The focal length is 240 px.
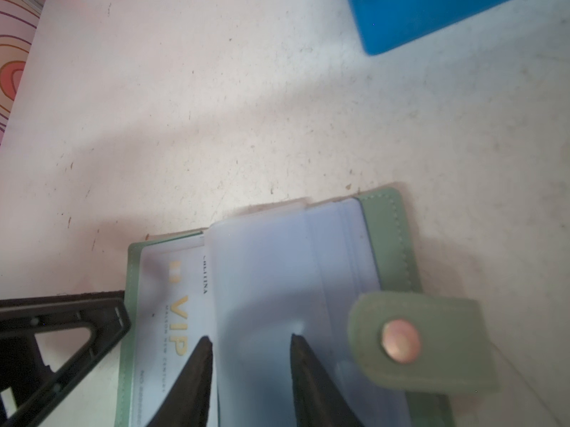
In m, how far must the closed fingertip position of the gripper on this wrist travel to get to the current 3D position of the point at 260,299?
0.019

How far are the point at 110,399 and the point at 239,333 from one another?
0.116 m

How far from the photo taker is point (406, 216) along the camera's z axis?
10.0 cm

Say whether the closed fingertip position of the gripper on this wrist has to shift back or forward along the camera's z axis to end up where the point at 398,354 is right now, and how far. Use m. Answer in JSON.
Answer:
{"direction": "back", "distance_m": 0.029}

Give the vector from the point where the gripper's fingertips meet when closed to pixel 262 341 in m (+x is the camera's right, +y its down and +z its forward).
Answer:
(0.006, 0.000, 0.007)

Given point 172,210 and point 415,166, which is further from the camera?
point 172,210

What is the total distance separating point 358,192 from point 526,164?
0.167 feet

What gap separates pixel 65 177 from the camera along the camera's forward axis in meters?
0.225

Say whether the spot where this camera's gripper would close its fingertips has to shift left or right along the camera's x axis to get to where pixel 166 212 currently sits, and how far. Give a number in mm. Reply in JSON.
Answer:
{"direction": "left", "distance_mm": 65}

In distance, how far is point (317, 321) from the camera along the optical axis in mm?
96

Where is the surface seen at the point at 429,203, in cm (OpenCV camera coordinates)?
(5.3, -0.4, 10.0)

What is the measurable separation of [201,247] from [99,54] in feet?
0.972

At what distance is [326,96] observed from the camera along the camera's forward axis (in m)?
0.126

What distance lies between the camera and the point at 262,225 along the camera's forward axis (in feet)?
0.361

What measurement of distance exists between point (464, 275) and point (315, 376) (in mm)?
60

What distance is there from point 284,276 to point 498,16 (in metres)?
0.126

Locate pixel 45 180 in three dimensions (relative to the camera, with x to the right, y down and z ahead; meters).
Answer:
(-0.287, -0.037, 0.245)

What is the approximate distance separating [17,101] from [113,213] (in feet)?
1.470

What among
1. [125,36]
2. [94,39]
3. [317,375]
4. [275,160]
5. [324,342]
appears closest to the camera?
[317,375]

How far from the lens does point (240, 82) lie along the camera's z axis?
15.1cm

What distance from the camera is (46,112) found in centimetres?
29.1

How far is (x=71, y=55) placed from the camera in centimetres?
29.6

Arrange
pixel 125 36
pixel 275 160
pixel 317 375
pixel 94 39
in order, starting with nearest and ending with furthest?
pixel 317 375 < pixel 275 160 < pixel 125 36 < pixel 94 39

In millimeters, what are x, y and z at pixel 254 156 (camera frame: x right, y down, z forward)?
(-18, -30, 134)

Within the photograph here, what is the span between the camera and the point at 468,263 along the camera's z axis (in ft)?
0.302

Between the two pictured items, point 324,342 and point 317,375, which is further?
point 324,342

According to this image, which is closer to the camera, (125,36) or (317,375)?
(317,375)
